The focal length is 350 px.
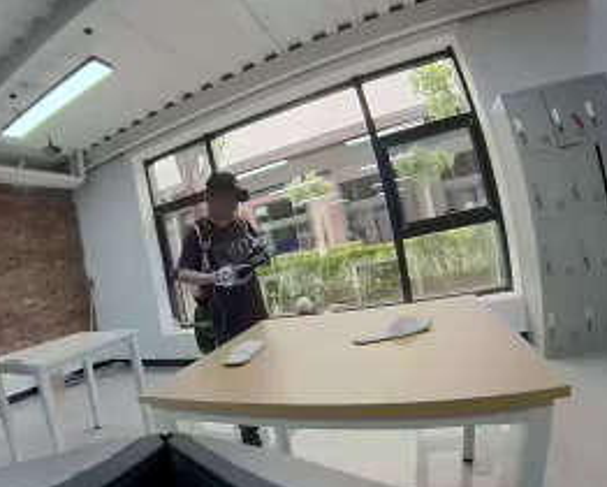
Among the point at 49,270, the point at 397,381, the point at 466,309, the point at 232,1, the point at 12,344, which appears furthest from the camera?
the point at 49,270

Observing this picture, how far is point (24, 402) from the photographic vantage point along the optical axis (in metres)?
2.476

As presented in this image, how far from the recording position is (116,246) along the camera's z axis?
3733 mm

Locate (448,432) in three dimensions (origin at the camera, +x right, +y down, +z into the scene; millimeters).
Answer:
(784, 919, 1696)

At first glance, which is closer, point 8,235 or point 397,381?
point 397,381

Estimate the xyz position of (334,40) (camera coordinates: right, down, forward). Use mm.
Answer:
(362, -1767, 2979)

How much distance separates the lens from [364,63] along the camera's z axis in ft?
10.235

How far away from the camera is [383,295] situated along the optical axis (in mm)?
3421

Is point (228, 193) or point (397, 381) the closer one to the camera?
point (397, 381)

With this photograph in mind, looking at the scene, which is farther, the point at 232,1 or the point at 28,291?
the point at 28,291

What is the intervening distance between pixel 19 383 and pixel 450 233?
449.2 centimetres

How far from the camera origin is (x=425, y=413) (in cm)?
65.7

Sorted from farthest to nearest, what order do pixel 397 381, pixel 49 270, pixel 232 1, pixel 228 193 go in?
pixel 49 270 → pixel 232 1 → pixel 228 193 → pixel 397 381

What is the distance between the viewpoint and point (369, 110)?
3.348 meters

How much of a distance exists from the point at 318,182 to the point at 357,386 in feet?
9.555

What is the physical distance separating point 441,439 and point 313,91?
10.004ft

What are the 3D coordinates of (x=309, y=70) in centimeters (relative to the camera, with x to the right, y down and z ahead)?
(12.0, -157.5, 314.5)

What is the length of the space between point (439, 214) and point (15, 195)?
4.388 metres

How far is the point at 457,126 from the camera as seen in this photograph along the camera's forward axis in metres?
3.177

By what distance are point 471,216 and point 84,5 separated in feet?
10.883

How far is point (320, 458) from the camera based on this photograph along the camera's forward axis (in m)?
1.609

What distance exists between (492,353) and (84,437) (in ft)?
7.941

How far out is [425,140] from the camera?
129.05 inches
